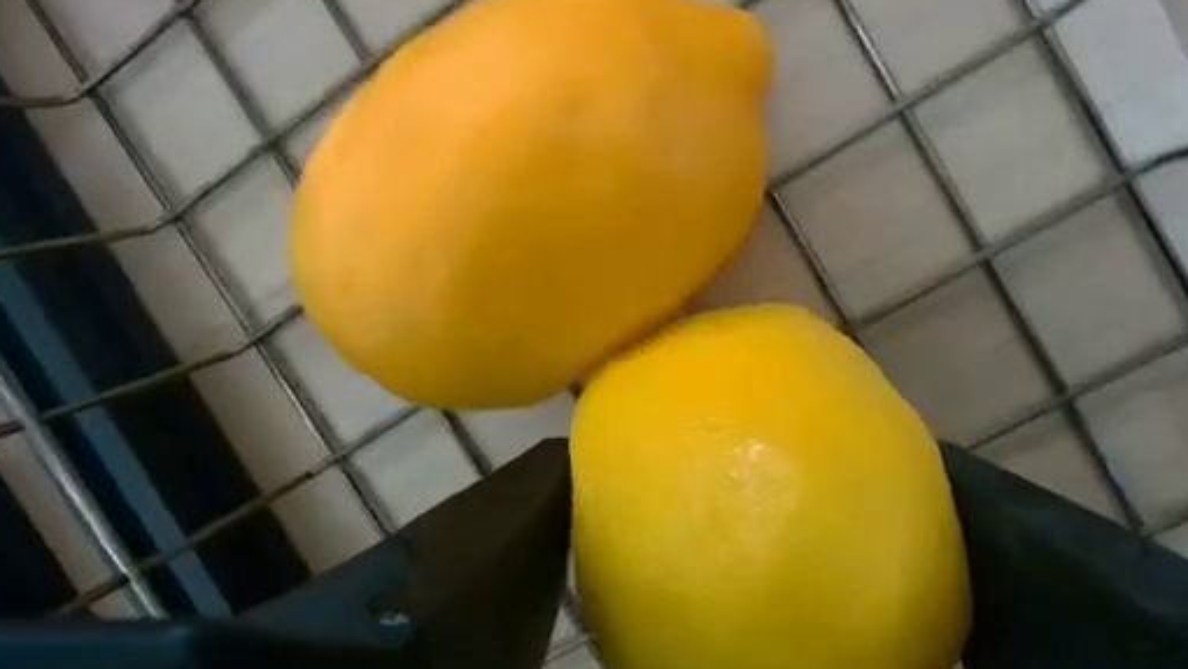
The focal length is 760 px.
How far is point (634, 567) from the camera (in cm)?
8.0
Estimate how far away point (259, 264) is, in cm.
14.9
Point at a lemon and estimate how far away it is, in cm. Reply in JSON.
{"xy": [765, 532], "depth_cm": 7.6}
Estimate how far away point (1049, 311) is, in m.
0.128
